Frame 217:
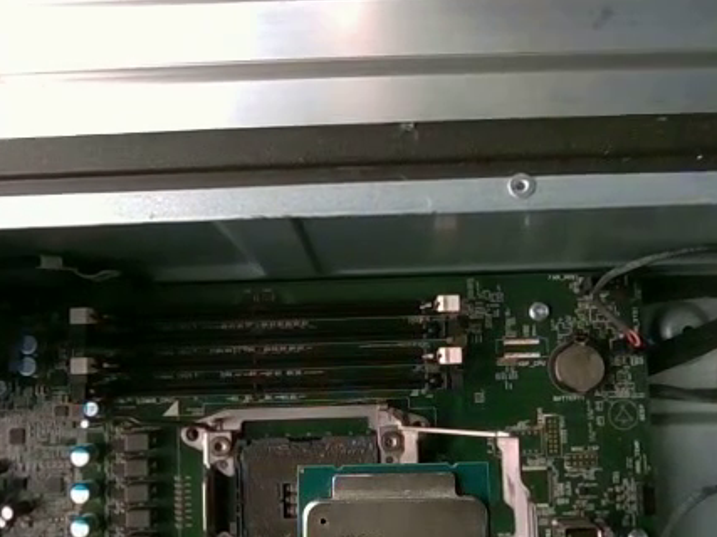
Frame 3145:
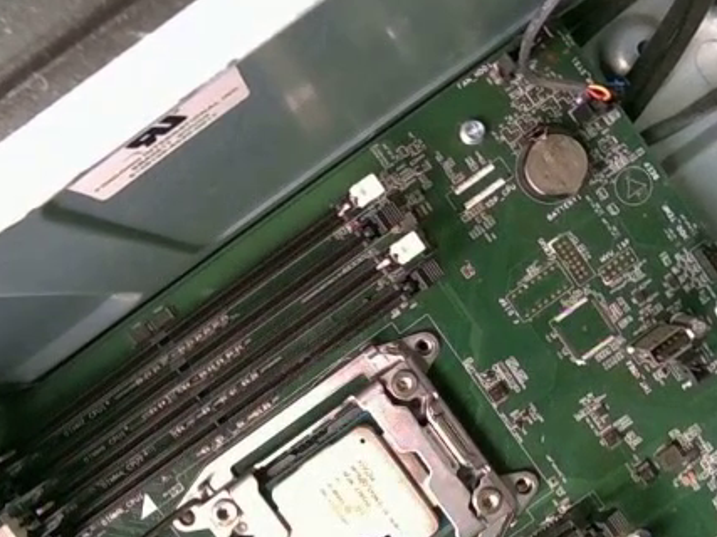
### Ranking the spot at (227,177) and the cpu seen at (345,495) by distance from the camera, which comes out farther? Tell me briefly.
Farther: the cpu seen at (345,495)

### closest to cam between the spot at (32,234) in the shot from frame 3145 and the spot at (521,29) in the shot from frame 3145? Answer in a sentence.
The spot at (32,234) in the shot from frame 3145 is in front.

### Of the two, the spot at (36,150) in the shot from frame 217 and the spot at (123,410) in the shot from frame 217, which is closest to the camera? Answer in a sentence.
That would be the spot at (36,150) in the shot from frame 217.

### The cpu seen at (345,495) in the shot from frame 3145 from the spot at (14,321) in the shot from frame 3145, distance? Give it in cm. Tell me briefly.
10.8 cm or so.

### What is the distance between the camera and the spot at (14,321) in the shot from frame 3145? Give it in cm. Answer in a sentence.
That's 14.9 cm.

